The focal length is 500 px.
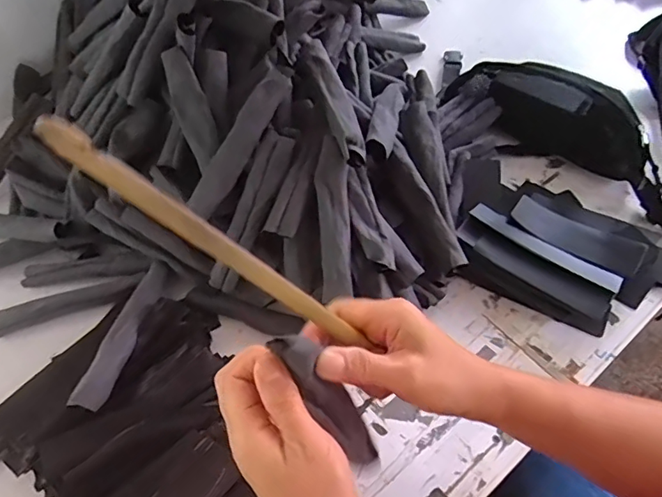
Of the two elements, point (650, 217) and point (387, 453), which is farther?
point (650, 217)

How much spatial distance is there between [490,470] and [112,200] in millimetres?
518

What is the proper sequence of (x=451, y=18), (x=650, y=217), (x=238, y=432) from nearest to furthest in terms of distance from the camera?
(x=238, y=432) → (x=650, y=217) → (x=451, y=18)

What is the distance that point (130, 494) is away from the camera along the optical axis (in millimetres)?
444

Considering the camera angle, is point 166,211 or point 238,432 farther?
point 238,432

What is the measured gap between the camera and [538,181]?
705 mm

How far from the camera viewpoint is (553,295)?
55.6cm

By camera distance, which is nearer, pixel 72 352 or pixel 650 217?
pixel 72 352

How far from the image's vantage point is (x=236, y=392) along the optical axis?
1.016 ft

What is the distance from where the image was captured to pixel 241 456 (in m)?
0.293

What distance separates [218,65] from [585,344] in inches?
20.25

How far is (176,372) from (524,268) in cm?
40.2

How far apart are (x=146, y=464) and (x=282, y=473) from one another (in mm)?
236

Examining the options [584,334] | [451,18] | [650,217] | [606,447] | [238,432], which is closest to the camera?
[238,432]

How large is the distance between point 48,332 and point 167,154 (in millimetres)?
258

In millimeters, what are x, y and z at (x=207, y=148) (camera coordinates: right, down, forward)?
(-139, -113, 562)

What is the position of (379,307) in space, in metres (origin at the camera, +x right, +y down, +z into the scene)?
(0.033, 0.041, 0.342)

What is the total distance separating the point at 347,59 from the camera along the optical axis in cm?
69.2

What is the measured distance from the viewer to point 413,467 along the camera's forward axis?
50.7 cm

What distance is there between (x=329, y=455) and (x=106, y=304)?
426 mm

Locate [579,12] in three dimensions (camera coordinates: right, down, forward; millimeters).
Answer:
(476, -451, 961)

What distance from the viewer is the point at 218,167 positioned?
1.782ft

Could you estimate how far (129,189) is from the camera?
247 mm
